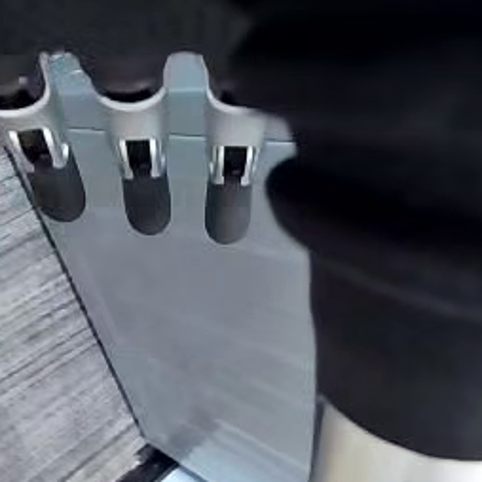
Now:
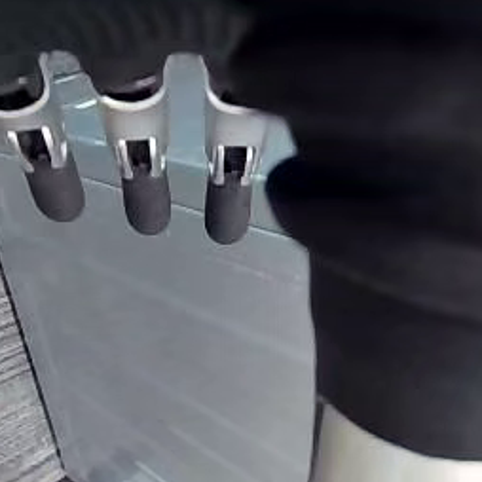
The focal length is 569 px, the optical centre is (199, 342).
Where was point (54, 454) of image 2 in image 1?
[132, 423]
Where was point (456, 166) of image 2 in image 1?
on the gripper
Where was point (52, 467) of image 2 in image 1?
[133, 436]
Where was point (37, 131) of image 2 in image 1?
on the gripper
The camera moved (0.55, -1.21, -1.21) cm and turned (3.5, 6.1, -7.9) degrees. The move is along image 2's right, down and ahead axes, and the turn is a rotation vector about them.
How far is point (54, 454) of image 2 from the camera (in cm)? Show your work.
Match in image 1: (132, 423)
Lens distortion: small
Corrected for the turn = (132, 423) rotated by (-3.5, -6.1, 7.9) degrees = (55, 446)
Disparity in y = 446 − 454 = -8 px, too small to triangulate
Depth ≈ 79.9 cm
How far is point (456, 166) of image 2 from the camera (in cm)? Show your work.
Match in image 1: it moves with the camera, so can't triangulate
Depth ≈ 4.5 cm
